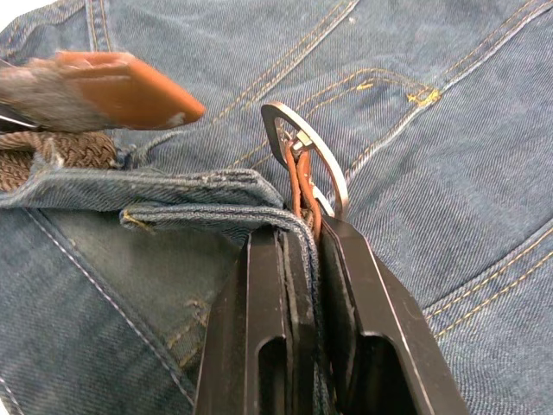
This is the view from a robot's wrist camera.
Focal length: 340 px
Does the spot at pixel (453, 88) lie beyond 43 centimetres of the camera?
no

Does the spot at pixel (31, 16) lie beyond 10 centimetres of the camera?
yes

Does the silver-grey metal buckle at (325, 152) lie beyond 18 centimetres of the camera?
no

